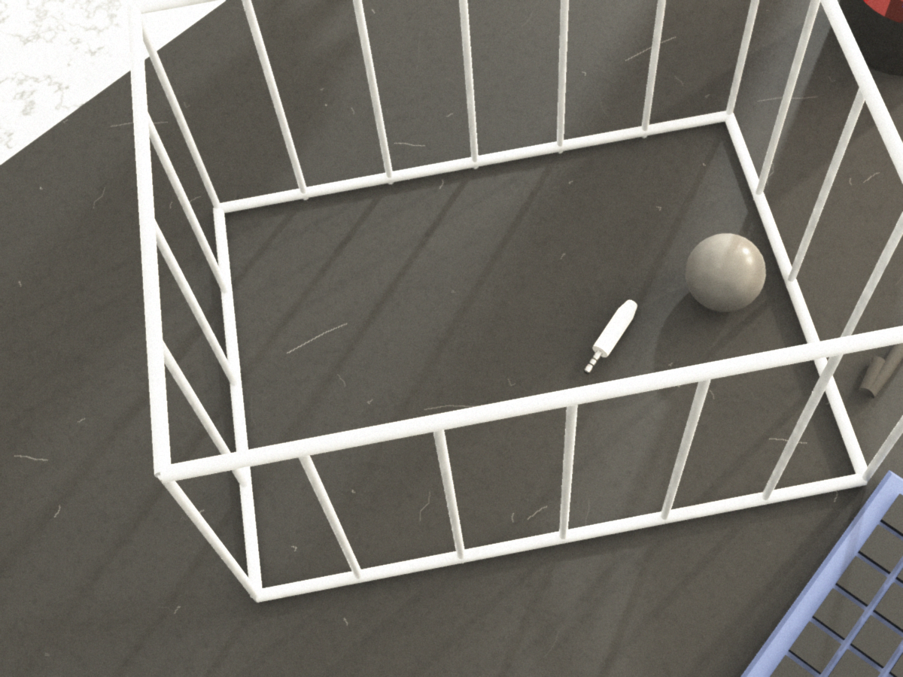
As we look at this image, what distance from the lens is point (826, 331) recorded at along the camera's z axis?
0.59 m

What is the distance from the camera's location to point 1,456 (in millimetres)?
587

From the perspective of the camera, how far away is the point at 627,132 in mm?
650

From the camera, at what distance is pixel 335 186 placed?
0.65m

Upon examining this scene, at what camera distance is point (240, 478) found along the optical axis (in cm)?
55.3

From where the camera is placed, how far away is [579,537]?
54.2 centimetres

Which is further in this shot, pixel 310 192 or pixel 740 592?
pixel 310 192

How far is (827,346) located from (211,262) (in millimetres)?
315

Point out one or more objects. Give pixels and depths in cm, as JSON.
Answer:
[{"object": "plug", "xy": [612, 333], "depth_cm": 58.8}]

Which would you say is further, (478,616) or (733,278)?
(733,278)

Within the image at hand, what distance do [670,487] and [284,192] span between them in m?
0.28

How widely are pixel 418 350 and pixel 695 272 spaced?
146mm

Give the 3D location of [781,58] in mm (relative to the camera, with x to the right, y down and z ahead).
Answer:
(193, -164, 677)

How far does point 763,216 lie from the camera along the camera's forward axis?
619 mm

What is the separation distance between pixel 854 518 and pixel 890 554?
0.90 inches

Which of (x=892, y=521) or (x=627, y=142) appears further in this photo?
(x=627, y=142)

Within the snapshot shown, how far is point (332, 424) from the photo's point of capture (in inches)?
22.99

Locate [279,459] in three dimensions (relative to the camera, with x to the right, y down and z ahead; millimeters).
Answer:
(-60, 42, 404)
